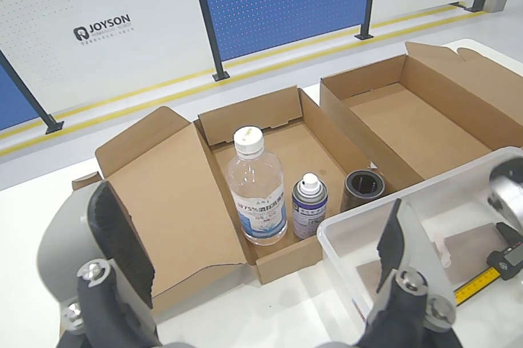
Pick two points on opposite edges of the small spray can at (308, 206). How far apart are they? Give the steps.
Physical size ~ 4.0 cm
Edge pixels: (292, 206), (326, 206)
Apparent size = 326 - 292 = 34 px
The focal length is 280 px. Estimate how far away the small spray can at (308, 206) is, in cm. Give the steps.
Depth = focal length * physical size / apparent size = 280 * 4.0 / 34 = 32.9 cm
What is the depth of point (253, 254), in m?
0.39
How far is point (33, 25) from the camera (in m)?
1.76
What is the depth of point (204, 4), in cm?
202.9
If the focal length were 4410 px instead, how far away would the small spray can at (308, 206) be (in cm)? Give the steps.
Depth = focal length * physical size / apparent size = 4410 * 4.0 / 34 = 518.8 cm
